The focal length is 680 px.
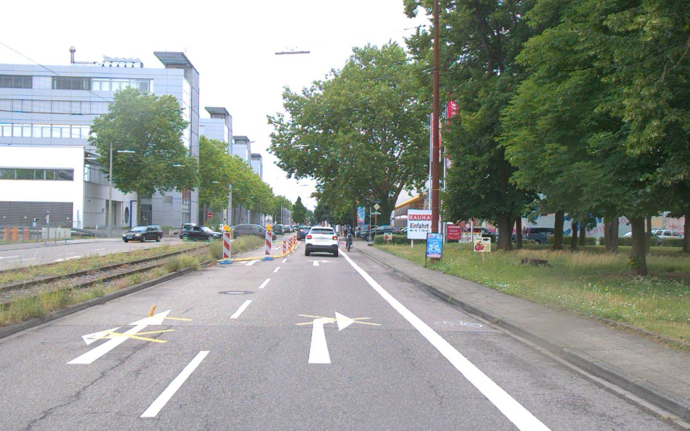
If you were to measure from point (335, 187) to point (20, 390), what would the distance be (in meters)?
73.3

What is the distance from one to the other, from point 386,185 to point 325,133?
925 centimetres

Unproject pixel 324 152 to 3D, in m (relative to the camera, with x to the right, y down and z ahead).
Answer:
(-2.12, -6.34, 71.73)

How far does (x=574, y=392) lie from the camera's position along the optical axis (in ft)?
21.8

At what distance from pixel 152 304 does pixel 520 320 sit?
737 centimetres

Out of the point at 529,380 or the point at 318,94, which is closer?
the point at 529,380

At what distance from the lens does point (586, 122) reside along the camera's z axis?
66.1 feet

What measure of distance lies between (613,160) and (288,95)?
5937cm

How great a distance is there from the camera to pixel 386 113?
67.6 metres

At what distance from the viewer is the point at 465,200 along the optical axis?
4155 cm

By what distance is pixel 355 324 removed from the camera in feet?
36.7

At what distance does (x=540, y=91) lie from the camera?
71.2ft

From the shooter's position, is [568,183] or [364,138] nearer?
[568,183]

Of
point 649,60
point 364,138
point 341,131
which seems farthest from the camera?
point 364,138

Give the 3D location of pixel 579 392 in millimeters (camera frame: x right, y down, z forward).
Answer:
(2344, 1684, 6698)

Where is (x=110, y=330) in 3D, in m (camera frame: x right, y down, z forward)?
(-3.57, 1.67, 10.34)

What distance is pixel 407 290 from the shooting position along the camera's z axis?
18.3 meters

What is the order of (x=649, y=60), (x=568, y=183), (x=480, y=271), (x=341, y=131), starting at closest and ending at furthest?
(x=649, y=60), (x=568, y=183), (x=480, y=271), (x=341, y=131)

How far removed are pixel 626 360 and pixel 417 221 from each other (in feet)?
133

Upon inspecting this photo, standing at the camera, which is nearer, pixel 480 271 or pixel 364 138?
pixel 480 271

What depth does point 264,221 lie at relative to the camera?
31.3 metres

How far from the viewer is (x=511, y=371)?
7.63 m

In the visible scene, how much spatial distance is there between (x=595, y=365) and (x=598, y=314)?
3.55m
